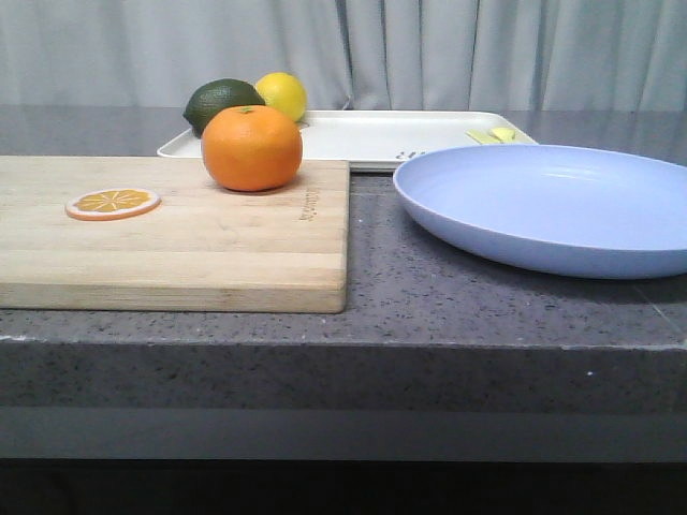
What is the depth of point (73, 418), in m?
0.28
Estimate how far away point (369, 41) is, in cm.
78.3
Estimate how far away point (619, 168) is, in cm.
42.7
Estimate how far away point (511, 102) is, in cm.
83.7
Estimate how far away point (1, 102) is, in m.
0.85
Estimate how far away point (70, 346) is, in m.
0.24
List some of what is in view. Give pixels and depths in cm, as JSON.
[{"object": "orange fruit", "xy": [247, 148], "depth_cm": 36.2}, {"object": "dark green lime", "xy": [213, 98], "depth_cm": 58.4}, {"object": "yellow plastic spoon", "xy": [503, 134], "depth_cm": 60.1}, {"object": "grey curtain", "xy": [346, 55], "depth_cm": 80.1}, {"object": "yellow lemon", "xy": [280, 91], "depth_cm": 63.8}]
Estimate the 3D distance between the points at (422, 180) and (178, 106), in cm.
56.0
